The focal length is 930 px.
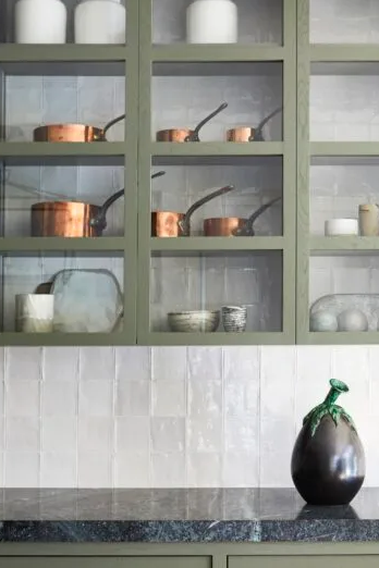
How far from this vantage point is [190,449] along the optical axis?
3070 millimetres

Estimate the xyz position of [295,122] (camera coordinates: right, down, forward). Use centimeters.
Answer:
(32, -48, 283)

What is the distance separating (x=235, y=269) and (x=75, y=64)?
0.79 meters

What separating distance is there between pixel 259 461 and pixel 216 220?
0.84 metres

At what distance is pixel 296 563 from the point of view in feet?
8.00

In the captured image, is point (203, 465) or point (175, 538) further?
point (203, 465)

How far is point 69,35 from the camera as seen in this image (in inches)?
113

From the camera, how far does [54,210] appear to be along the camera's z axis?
282cm

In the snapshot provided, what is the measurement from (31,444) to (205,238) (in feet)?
3.03

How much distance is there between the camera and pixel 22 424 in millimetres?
3071

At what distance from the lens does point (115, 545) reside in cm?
243

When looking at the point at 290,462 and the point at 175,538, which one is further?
the point at 290,462

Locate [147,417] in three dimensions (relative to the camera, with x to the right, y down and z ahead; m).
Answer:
(-0.14, 0.45, 3.08)

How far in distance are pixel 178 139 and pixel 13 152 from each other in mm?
498

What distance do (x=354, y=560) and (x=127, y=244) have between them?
1121mm

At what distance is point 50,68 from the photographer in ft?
9.45

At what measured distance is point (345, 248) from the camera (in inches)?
110

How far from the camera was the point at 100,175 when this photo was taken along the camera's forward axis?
112 inches

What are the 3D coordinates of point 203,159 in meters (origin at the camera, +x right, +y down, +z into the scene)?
(0.04, -0.38, 2.86)

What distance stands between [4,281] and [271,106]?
968 mm
